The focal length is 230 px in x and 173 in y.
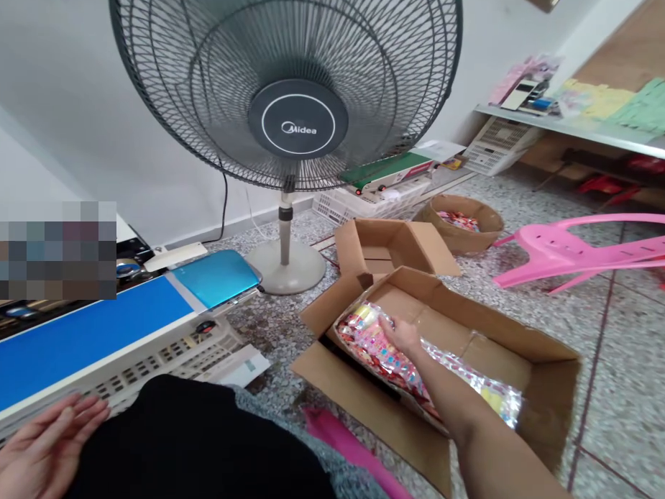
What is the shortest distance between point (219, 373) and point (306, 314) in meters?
0.42

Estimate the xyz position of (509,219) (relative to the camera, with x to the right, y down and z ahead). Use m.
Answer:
(1.300, -0.295, 1.729)

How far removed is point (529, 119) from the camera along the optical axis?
5.557 ft

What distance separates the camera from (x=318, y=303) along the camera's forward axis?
600mm

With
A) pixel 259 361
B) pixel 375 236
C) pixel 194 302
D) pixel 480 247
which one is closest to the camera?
pixel 194 302

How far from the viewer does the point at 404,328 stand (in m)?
0.53

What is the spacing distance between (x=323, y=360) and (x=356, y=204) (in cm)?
87.9

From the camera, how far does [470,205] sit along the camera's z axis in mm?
1348

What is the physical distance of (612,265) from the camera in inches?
42.50

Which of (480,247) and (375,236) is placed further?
(480,247)

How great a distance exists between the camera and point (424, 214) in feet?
4.08

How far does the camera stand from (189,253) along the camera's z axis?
0.50 metres

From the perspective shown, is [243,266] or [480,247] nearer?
[243,266]

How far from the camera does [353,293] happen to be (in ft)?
2.28

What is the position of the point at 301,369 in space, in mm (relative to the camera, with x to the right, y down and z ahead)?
(-69, 344, 493)

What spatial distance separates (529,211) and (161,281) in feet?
8.06

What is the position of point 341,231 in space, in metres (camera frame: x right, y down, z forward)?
(0.039, -0.110, 1.002)

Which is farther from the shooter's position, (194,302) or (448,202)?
(448,202)

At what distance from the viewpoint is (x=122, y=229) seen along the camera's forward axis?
0.44m

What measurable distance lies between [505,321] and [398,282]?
0.934 ft

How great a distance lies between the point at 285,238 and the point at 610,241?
249.2 cm

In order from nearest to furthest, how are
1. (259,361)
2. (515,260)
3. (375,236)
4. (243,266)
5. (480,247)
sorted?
(243,266)
(259,361)
(375,236)
(480,247)
(515,260)

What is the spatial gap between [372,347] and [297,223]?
38.11 inches
